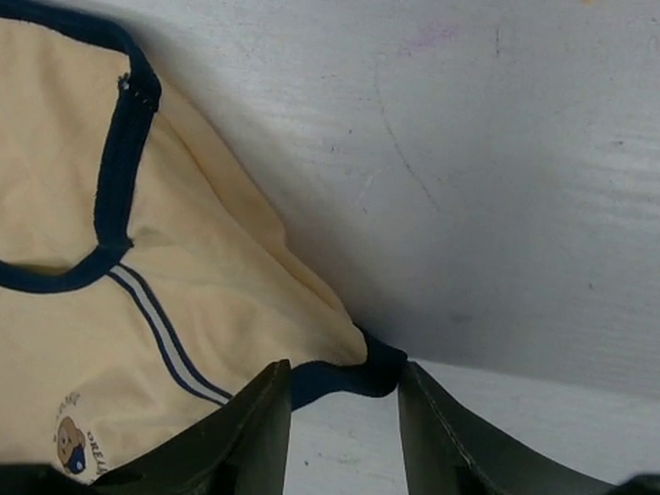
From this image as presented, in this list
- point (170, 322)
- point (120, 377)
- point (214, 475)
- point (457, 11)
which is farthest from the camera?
point (120, 377)

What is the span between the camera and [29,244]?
0.572ft

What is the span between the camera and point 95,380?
198 mm

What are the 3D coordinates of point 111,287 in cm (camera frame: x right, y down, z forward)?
(-6.9, 1.3, 17.3)

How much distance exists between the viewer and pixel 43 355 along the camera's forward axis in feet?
0.671

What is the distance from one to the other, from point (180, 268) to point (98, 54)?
0.194ft

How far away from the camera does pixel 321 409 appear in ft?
0.596

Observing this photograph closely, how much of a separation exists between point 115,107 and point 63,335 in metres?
0.096

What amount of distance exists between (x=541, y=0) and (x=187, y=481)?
10.6 cm

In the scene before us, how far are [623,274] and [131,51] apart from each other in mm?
131

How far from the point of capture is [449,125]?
123mm

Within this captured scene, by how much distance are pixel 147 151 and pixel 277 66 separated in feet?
0.133

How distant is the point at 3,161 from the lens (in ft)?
0.534

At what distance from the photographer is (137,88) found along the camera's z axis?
13.3 cm

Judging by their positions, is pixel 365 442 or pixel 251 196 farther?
pixel 365 442

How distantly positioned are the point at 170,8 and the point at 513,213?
0.310 ft

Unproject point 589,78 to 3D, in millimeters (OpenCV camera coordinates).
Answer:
(54, -35, 110)

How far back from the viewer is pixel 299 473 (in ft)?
0.667

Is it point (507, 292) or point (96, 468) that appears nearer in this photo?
point (507, 292)

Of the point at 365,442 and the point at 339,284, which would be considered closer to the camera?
the point at 339,284

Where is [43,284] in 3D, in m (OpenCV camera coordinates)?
(-0.095, 0.012, 0.181)

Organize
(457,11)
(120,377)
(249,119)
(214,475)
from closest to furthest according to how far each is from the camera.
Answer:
(214,475) → (457,11) → (249,119) → (120,377)

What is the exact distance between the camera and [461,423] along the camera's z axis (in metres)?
0.092
